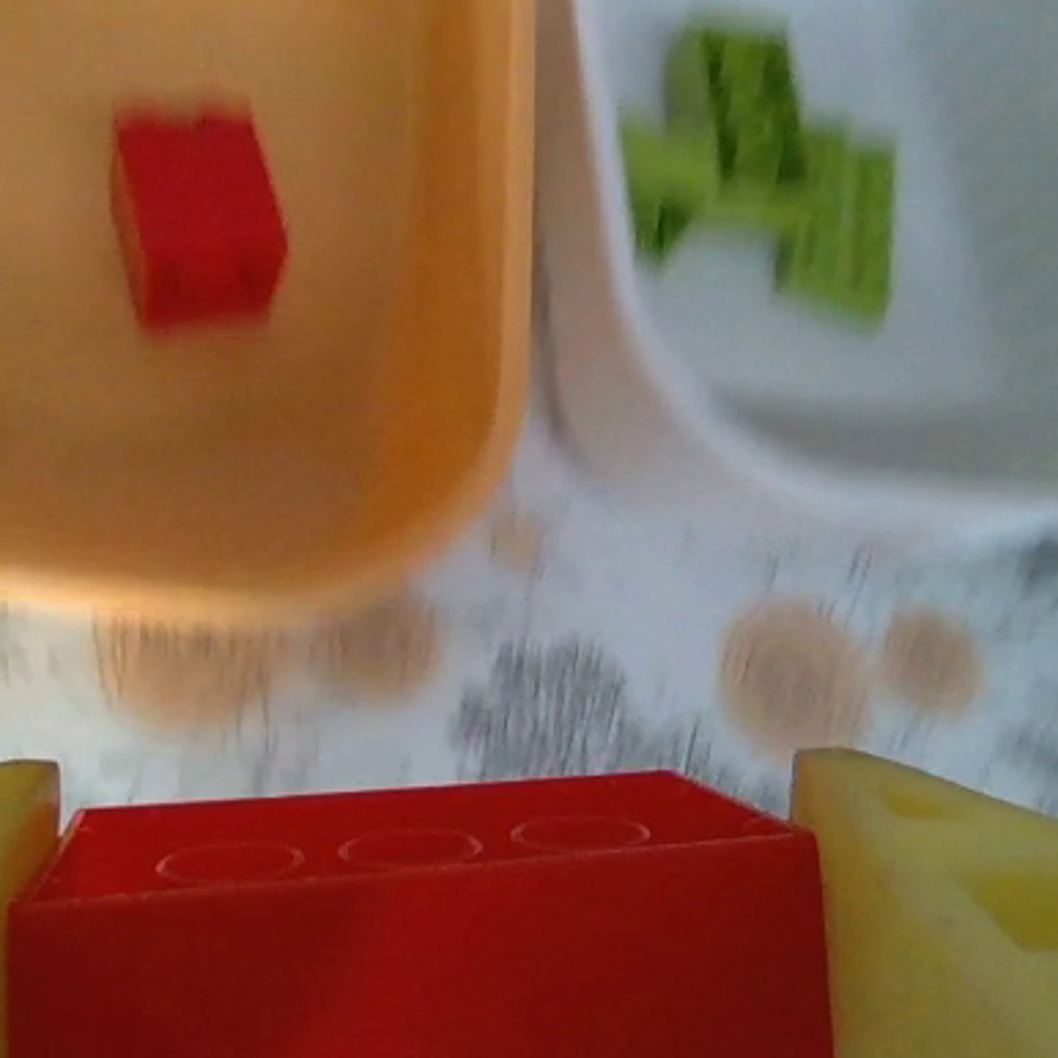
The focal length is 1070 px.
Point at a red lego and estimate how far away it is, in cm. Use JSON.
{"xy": [193, 193], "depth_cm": 23.5}
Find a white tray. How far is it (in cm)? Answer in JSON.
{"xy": [1045, 385], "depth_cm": 29.5}
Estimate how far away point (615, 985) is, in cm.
7.6
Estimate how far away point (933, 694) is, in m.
0.272
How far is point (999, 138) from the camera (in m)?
0.321
